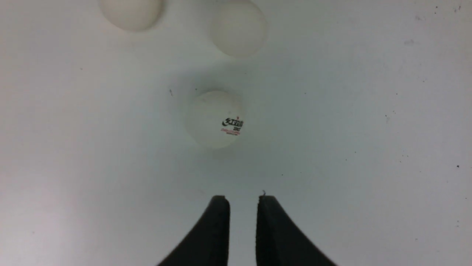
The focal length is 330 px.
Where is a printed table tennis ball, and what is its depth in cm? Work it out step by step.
Position in the image: (214, 120)
Opposite edges: (206, 147), (223, 92)
Span in the image = sqrt((223 - 206)^2 + (147 - 92)^2) = 58 px
Physical span: about 4.6 cm
Depth = focal length * physical span / span in the image = 330 * 4.6 / 58 = 26.2 cm
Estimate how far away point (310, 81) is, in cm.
29.2
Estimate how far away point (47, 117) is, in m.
0.220
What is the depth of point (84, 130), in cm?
22.7
